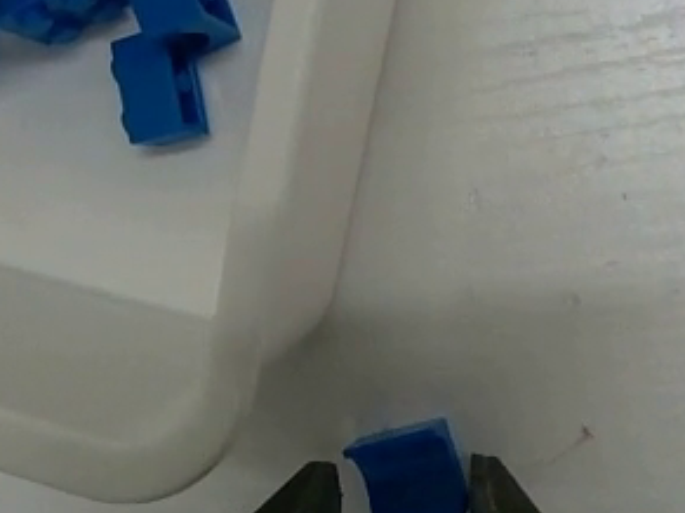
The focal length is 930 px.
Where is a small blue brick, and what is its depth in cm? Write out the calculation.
Location: (413, 469)
Edge pixels: (368, 490), (459, 467)
Apparent size = √((459 - 368)² + (490 - 467)²) = 94 px
True size ≈ 1.6 cm
Distance from the camera = focal length · true size / apparent size = 930 · 1.6 / 94 = 15.8 cm
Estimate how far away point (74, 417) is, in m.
0.098
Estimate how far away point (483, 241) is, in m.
0.147
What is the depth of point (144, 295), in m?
0.155
